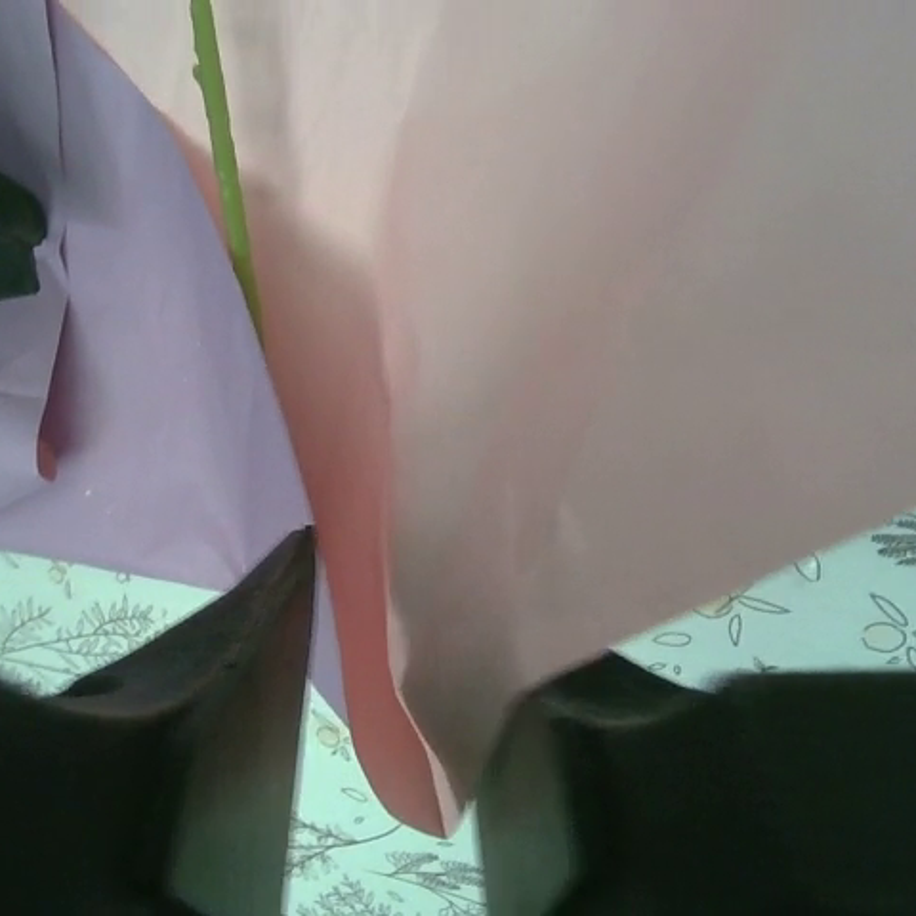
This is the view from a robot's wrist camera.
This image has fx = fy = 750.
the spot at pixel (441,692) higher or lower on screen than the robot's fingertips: lower
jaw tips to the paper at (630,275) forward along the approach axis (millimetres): 50
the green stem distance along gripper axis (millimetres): 97
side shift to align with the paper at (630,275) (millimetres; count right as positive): +52
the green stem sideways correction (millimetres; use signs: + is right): -41
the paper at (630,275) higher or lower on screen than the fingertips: higher
